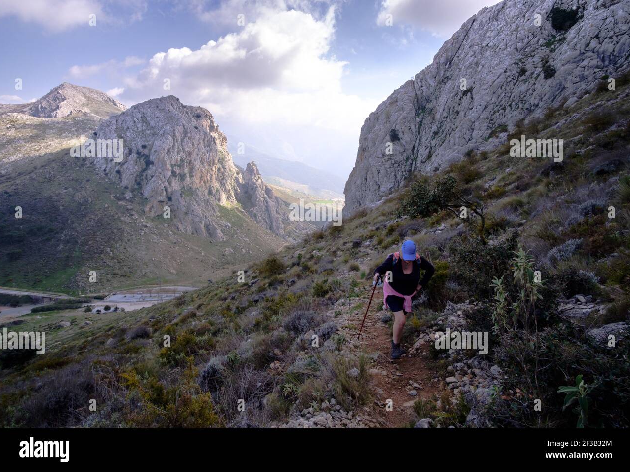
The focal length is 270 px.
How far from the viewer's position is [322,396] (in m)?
3.51

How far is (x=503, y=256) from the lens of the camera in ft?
14.9

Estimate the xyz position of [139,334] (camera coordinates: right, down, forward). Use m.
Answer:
(-8.98, 5.03, 13.67)

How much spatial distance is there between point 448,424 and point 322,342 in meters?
2.75

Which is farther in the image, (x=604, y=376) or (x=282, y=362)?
(x=282, y=362)

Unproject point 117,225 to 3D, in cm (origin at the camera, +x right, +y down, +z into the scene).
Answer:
(-4943, -262, 6679)

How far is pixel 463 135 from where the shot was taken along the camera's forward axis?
105ft

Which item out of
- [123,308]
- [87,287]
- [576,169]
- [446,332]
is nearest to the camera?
[446,332]

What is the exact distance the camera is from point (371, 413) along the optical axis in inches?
128

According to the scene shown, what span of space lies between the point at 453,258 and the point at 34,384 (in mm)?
12177

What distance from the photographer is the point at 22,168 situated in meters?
73.6

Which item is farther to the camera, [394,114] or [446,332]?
[394,114]

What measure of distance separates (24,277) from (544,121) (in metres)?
85.1

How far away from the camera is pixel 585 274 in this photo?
3.96m

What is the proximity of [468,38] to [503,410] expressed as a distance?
5196 centimetres

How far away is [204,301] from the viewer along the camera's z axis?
712 inches

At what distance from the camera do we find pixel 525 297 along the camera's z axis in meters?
2.81

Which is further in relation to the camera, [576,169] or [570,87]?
[570,87]

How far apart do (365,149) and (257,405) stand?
5250cm

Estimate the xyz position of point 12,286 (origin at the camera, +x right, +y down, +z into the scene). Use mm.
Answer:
(-58048, 9756, 51309)

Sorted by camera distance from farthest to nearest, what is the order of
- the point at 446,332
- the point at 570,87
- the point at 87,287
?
the point at 87,287
the point at 570,87
the point at 446,332

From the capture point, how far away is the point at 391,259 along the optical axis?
5.05 metres

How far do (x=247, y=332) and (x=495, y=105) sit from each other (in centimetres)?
3607
